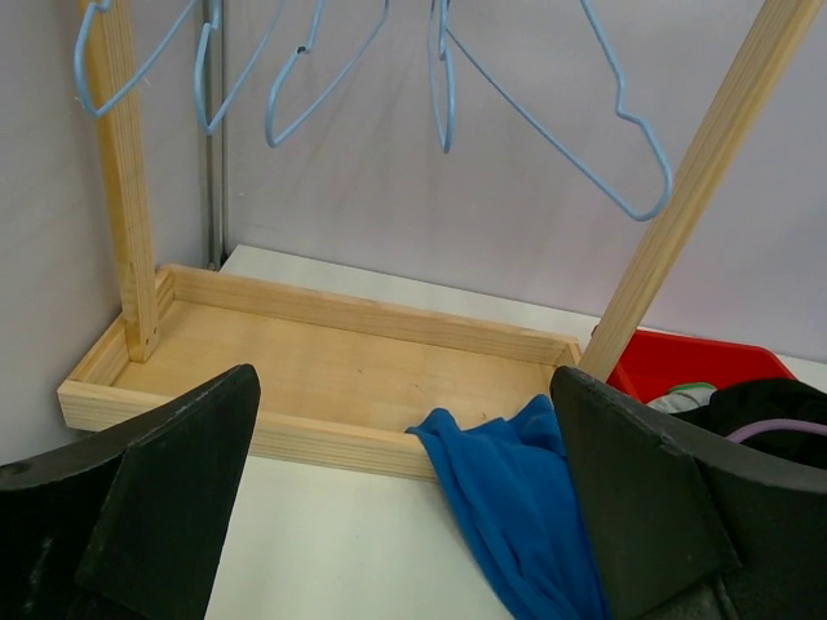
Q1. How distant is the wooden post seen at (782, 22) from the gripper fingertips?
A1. 0.434 meters

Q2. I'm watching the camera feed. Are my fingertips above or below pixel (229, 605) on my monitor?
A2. above

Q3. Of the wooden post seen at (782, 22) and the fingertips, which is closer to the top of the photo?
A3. the wooden post seen at (782, 22)

